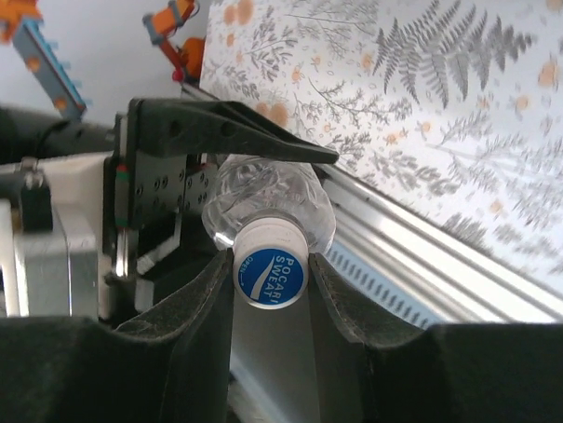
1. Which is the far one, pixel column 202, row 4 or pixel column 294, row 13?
Pixel column 202, row 4
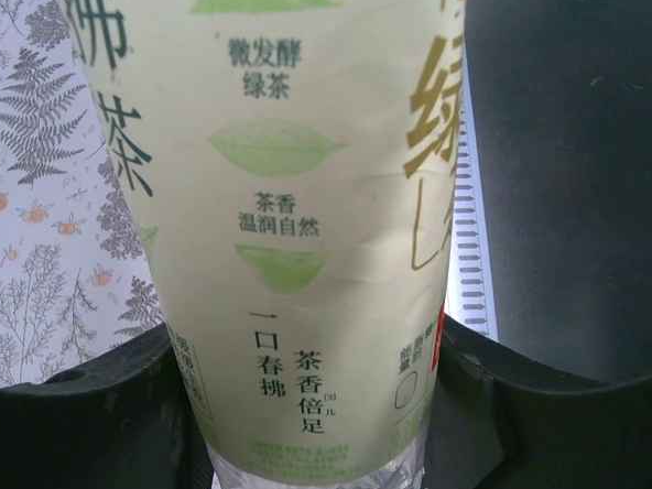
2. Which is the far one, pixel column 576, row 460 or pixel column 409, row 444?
Pixel column 409, row 444
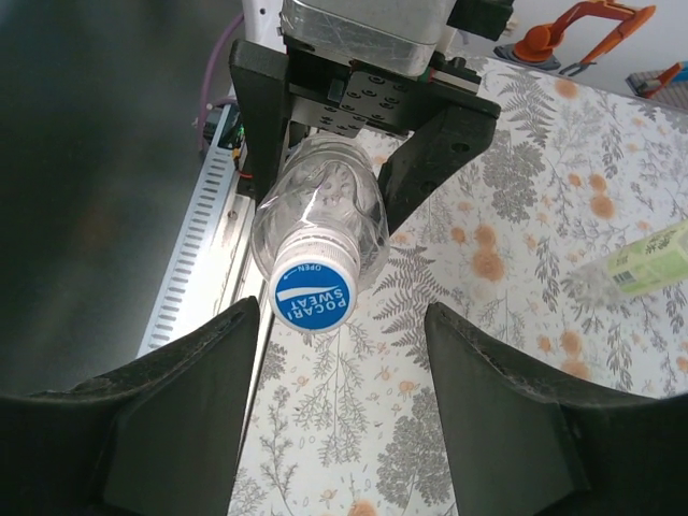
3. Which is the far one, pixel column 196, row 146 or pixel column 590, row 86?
Pixel column 590, row 86
